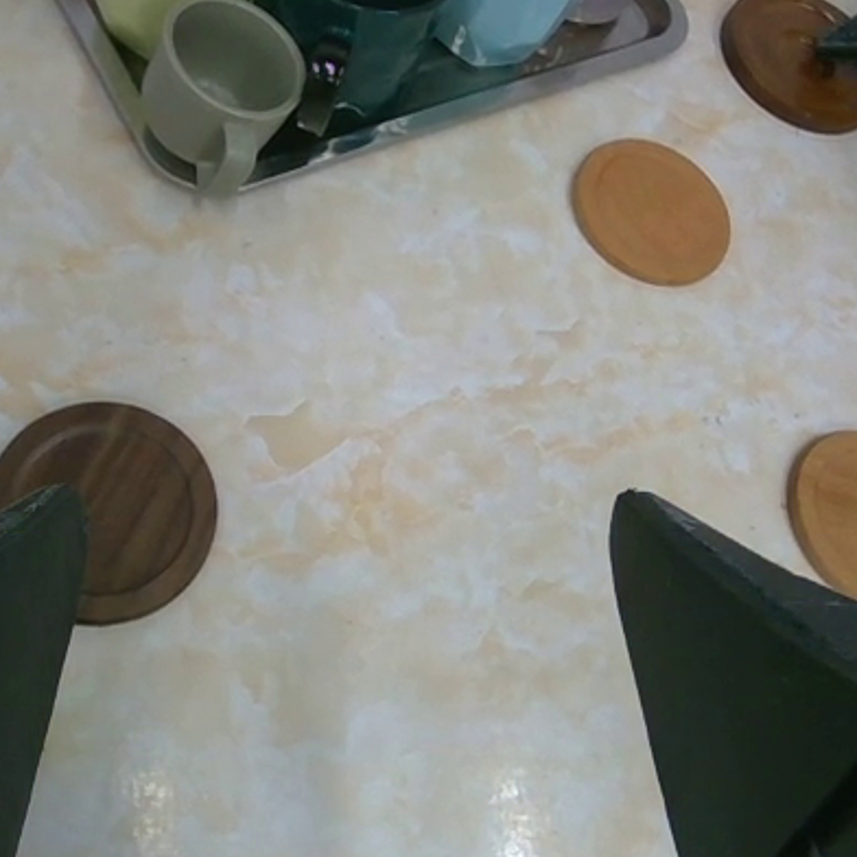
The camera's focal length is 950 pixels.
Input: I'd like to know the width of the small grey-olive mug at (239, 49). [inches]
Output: 2.3 in
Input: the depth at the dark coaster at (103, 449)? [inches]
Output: 15.0 in
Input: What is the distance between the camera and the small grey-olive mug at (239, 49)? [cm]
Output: 42.9 cm
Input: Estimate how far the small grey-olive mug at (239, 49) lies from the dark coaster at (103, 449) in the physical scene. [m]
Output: 0.192 m
